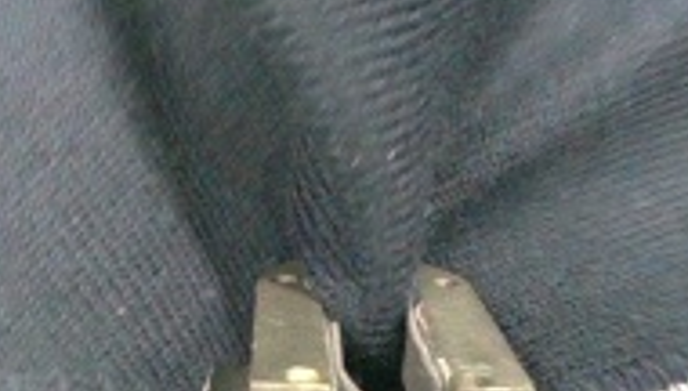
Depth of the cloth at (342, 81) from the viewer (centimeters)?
Its depth is about 9.8 cm.
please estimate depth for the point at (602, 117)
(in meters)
Maybe 0.128 m.
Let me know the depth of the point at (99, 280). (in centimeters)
9.7 cm.
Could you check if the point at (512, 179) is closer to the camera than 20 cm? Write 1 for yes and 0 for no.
1
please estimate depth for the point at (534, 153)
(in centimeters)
About 12.4 cm from the camera.
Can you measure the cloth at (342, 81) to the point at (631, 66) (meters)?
Close to 0.059 m.
